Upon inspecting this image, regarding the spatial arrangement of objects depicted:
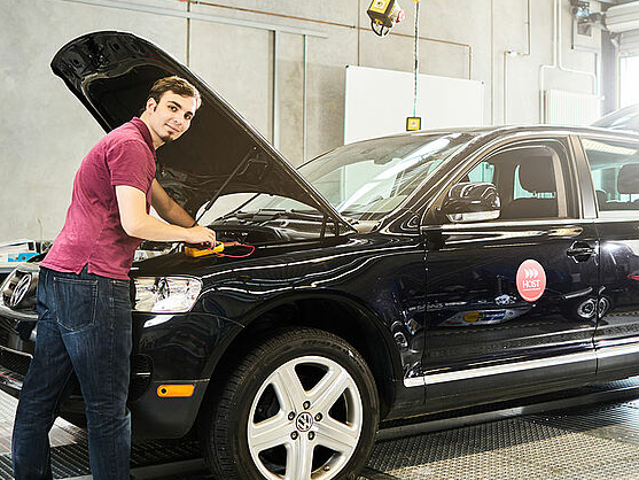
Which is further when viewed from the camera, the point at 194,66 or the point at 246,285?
the point at 194,66

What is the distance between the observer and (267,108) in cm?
926

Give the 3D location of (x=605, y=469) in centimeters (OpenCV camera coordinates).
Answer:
(119, 95, 364)

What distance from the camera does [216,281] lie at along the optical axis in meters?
3.02

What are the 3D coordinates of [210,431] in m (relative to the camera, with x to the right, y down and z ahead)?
(-0.36, 0.64, 3.09)

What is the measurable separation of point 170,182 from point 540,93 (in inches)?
337

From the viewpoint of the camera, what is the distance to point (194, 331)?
2985mm

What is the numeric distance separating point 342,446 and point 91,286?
3.47 feet

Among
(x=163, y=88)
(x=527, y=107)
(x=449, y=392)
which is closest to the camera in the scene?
(x=163, y=88)

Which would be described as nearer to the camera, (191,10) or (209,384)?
(209,384)

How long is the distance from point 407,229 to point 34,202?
5.53 m

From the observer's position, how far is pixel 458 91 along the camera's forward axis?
1033 cm

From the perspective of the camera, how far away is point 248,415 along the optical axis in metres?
3.08

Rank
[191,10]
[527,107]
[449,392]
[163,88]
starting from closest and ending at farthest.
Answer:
[163,88] < [449,392] < [191,10] < [527,107]

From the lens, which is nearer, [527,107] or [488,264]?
[488,264]

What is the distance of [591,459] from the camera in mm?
3779

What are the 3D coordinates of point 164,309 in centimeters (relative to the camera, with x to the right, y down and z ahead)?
(-49, 22, 298)

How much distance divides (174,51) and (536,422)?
5595 mm

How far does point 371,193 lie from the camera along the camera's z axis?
3.73 m

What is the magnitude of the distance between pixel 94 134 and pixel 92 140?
136 millimetres

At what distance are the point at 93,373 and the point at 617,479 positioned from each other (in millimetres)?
2052

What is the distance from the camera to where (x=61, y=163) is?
831cm

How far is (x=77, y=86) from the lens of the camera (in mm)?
3480
